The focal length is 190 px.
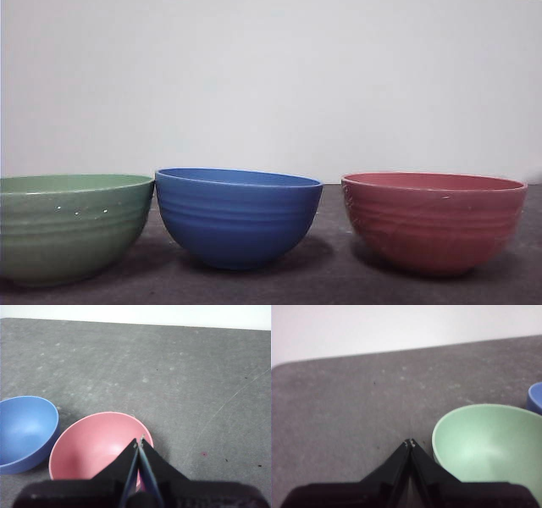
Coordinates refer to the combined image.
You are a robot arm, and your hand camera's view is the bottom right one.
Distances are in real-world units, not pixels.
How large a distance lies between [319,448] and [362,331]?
529mm

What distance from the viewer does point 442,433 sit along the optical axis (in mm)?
239

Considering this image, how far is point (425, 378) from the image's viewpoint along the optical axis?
21.03 inches

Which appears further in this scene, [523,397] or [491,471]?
[523,397]

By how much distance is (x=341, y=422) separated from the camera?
37.9cm

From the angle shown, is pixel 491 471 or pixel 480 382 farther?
pixel 480 382

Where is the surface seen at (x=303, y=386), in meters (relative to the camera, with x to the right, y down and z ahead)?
(-0.293, -0.057, 0.531)

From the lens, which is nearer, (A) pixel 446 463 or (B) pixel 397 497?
(B) pixel 397 497

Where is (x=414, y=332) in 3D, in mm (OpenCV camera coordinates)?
(18, -290, 748)

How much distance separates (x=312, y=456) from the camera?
306 millimetres

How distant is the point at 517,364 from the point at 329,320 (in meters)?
0.638

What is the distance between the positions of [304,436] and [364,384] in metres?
0.217

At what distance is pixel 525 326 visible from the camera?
808 mm

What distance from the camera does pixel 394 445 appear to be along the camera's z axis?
316mm

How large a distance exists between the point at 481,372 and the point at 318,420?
1.412 feet

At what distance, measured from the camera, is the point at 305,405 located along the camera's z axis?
438 mm

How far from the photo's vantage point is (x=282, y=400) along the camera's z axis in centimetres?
46.7

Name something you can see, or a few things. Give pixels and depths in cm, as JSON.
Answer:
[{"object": "green bowl", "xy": [489, 446], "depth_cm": 27.3}]
